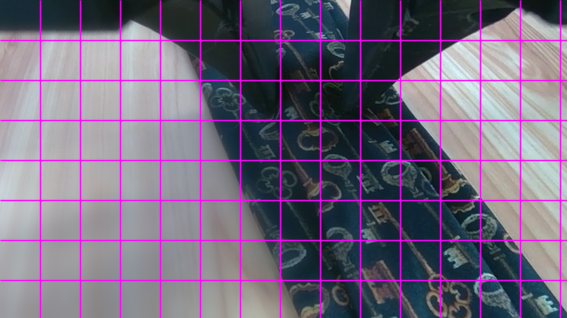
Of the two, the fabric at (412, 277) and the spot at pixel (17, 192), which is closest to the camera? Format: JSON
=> {"result": "fabric at (412, 277)"}
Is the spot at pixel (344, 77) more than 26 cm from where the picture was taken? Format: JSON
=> {"result": false}
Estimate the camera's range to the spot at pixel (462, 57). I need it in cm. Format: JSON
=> {"result_cm": 16.3}
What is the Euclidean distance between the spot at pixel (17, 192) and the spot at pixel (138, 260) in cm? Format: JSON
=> {"result_cm": 4.8}
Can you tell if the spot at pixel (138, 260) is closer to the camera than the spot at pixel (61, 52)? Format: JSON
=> {"result": true}
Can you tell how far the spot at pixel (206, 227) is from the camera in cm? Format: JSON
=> {"result_cm": 12.5}
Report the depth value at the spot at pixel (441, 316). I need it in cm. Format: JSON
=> {"result_cm": 9.9}
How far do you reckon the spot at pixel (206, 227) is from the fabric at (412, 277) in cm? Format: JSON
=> {"result_cm": 5.4}
